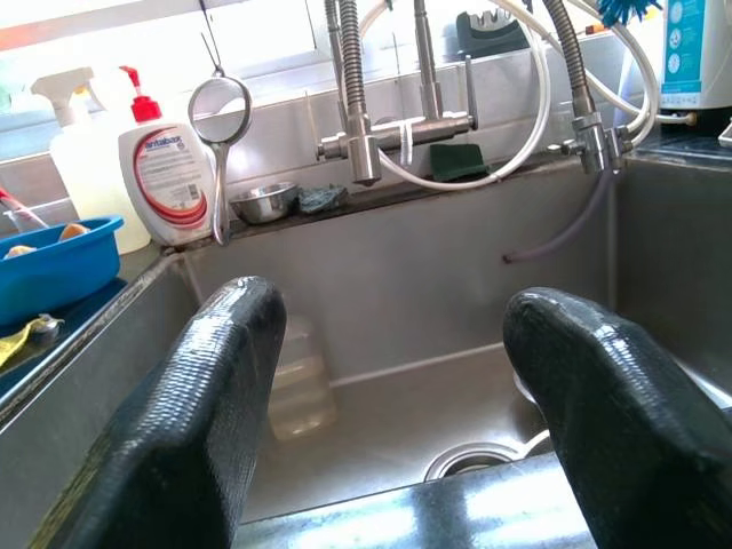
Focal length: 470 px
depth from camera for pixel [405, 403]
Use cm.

Pixel [405, 403] sits about 54.6 centimeters away.

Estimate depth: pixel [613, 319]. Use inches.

2.9 inches, roughly.

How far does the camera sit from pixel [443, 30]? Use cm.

Maybe 60.2 centimeters.

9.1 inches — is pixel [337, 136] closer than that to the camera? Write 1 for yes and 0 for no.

0

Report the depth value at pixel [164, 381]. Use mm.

It's roughly 60 millimeters from the lens.

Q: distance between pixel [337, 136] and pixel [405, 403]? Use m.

Around 0.322 meters.

